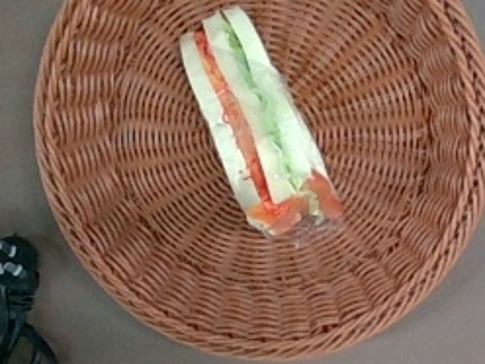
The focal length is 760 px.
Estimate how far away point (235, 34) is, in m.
0.467
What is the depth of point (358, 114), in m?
0.503
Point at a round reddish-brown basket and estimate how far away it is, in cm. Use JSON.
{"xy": [116, 188], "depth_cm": 53.1}
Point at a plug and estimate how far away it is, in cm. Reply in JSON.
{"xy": [16, 269], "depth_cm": 54.5}
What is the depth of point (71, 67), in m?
0.484
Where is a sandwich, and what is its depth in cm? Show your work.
Position in the image: (259, 126)
Edge pixels: (213, 142), (296, 107)
Size in the image = sqrt((296 - 213)^2 + (142 - 107)^2) = 90 px
Actual size ≈ 5.3 cm
Distance from the camera = focal length * actual size / size in the image = 760 * 5.3 / 90 = 44.8 cm
